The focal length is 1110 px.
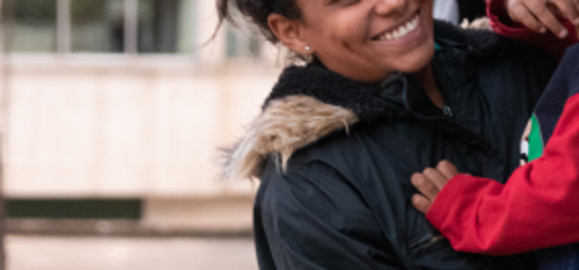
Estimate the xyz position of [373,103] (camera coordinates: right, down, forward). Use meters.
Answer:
(0.13, -0.05, 1.68)

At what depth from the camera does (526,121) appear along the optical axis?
1765 mm

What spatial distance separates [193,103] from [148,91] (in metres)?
0.66

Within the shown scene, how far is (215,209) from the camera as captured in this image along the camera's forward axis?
53.2 ft

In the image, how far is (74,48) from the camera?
16.2 meters

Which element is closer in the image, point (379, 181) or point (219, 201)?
point (379, 181)

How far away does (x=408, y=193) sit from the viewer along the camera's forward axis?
164cm

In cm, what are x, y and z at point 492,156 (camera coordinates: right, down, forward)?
(31, 3, 171)

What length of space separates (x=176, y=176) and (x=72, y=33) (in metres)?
2.54

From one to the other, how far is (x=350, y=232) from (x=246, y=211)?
576 inches

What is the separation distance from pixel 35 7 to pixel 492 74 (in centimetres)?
1480

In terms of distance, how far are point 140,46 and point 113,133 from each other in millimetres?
1321

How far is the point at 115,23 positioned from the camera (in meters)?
16.1

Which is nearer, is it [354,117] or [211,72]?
[354,117]

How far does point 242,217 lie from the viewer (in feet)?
53.3

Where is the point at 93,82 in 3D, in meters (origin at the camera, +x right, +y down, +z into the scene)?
(-2.78, -0.74, 16.00)

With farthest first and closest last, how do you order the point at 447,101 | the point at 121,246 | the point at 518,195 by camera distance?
the point at 121,246 > the point at 447,101 > the point at 518,195

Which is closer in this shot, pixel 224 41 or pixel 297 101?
pixel 297 101

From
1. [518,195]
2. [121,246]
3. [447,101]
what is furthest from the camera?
[121,246]

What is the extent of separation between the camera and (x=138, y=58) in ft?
52.7

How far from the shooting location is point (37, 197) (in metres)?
16.7

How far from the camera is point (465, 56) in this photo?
1803 millimetres

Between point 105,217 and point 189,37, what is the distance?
3.07 metres
